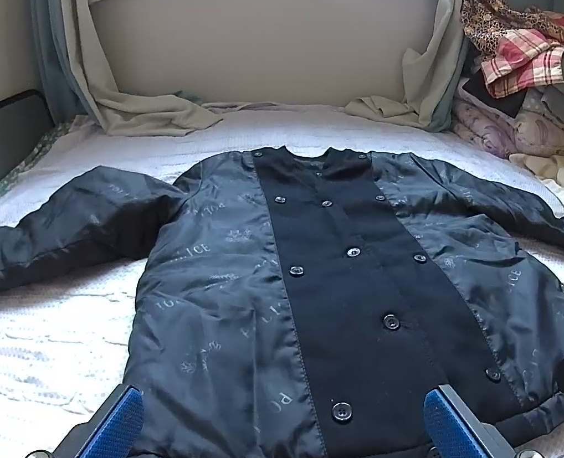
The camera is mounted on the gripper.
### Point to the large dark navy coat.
<336, 313>

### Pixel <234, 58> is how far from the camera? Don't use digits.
One thousand twenty-one millimetres

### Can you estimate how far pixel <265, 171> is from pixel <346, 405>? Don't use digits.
Four hundred eighteen millimetres

